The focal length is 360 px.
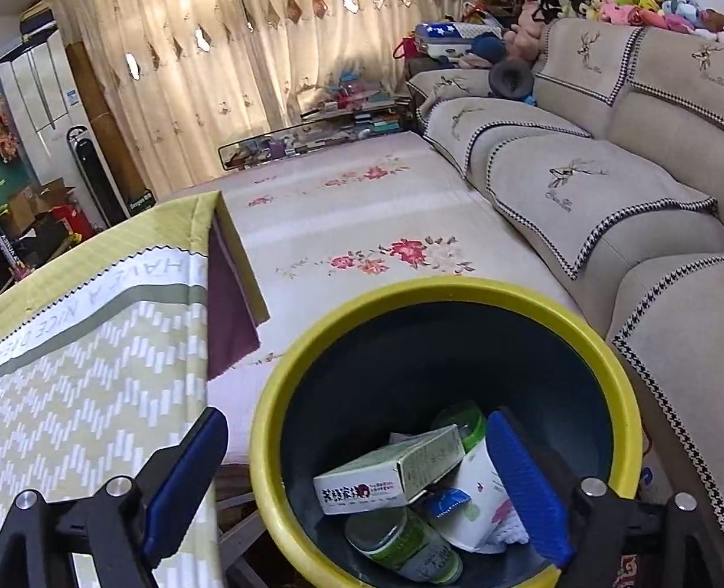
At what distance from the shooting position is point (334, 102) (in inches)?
90.67

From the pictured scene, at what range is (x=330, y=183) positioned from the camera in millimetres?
1709

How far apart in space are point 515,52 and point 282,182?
1.516m

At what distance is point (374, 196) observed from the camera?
4.942ft

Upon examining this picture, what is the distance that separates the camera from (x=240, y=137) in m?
2.483

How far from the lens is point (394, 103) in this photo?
2174mm

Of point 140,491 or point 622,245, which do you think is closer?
point 140,491

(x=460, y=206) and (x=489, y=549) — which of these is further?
(x=460, y=206)

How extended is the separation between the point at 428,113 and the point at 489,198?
768mm

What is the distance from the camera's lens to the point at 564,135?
1.064m

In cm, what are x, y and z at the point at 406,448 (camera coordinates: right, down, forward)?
(3.2, 11.0, 24.1)

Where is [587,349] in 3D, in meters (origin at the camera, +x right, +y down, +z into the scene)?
(0.148, 0.034, 0.204)

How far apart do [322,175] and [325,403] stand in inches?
67.38

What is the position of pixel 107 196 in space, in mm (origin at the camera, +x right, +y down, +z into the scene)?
(-1693, -682, 1942)

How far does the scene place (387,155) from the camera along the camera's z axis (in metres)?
1.893

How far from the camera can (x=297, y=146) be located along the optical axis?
87.68 inches

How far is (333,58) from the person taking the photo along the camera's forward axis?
7.312 ft

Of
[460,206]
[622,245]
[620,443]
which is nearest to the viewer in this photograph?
[620,443]

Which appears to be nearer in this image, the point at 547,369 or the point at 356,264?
the point at 547,369

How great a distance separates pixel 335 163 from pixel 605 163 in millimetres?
1423

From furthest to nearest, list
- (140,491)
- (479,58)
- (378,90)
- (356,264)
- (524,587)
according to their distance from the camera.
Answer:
(378,90) > (479,58) > (356,264) > (524,587) > (140,491)

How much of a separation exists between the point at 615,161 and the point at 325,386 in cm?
107.8

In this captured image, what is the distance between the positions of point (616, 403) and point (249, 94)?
112.45 inches
